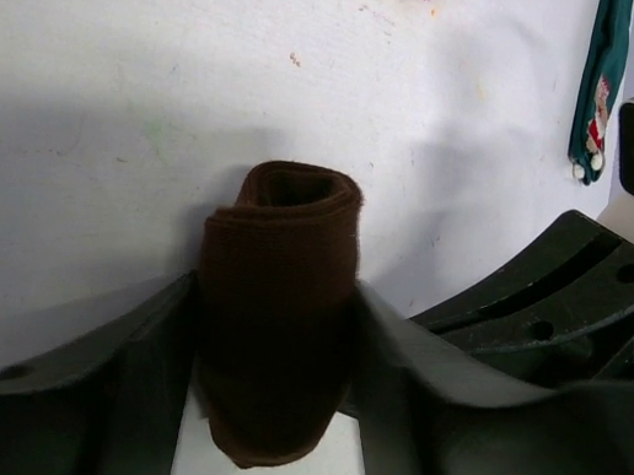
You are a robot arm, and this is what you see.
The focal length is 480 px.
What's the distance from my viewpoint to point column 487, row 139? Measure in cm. Roughly 31.4cm from the viewpoint.
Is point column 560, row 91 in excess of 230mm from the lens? Yes.
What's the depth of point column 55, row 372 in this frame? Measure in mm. The camera is 73mm from point column 55, row 372.
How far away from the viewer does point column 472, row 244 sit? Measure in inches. Roughly 12.6in from the viewpoint.
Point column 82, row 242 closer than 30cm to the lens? Yes.
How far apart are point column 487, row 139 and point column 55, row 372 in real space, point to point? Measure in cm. It's about 29.7cm.
